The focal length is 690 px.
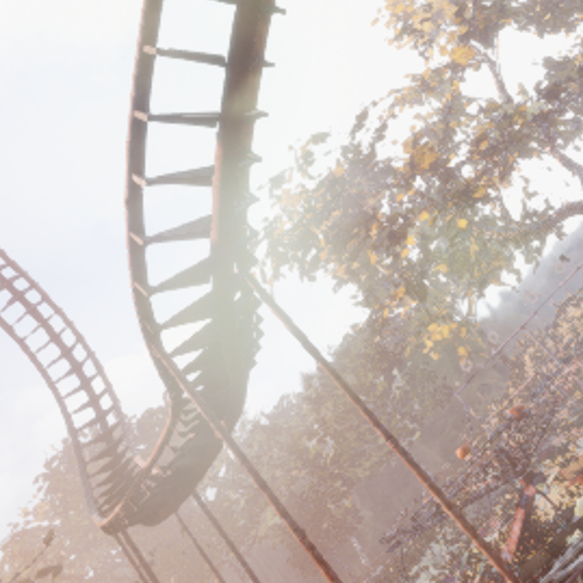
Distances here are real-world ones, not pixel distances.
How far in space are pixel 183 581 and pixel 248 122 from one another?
67.8m

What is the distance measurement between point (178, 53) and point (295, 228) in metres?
43.4

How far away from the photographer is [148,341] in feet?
41.6

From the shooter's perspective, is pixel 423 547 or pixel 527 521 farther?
pixel 423 547

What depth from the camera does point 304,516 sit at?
6562 centimetres

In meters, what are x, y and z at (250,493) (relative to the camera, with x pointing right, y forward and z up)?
(-4.09, 76.11, -19.10)

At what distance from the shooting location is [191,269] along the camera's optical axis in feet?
38.0

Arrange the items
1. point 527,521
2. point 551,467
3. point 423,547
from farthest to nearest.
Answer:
point 423,547, point 551,467, point 527,521

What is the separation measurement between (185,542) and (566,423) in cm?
3964

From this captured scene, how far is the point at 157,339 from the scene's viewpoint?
12835 millimetres

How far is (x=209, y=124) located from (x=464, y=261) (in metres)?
70.4

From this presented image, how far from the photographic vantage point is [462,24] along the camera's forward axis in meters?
60.2

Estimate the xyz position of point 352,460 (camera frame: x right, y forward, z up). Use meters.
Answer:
(6.52, 79.78, -16.88)

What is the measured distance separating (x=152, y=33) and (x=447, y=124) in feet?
159

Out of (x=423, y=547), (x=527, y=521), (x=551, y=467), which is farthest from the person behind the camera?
(x=423, y=547)

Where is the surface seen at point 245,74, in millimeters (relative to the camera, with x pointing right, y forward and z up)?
(-665, 9679, 3180)

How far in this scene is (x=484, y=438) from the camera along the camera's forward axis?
6101cm

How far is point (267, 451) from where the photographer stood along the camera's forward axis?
8479 cm

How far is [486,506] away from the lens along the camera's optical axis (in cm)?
4944

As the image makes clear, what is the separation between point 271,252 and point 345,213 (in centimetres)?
626

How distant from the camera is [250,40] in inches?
373
